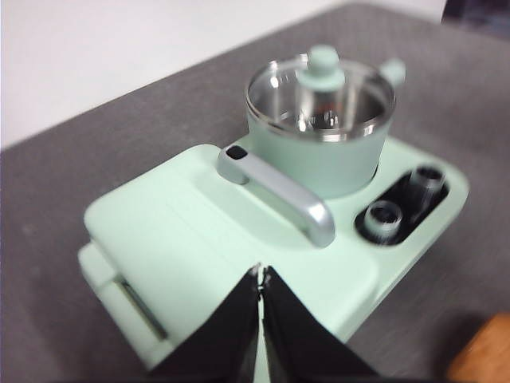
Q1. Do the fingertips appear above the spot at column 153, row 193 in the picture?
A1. no

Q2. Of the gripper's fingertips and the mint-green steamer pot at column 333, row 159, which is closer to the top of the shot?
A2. the mint-green steamer pot at column 333, row 159

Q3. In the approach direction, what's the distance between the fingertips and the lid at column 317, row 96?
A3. approximately 0.279 m

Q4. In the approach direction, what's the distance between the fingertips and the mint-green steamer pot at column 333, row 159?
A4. approximately 0.235 m

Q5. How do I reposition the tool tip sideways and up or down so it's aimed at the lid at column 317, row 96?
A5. right by 0.057 m / up by 0.033 m

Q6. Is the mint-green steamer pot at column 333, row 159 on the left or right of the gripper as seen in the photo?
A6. right

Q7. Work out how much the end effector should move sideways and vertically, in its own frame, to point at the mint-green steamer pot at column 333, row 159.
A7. right by 0.069 m / down by 0.023 m

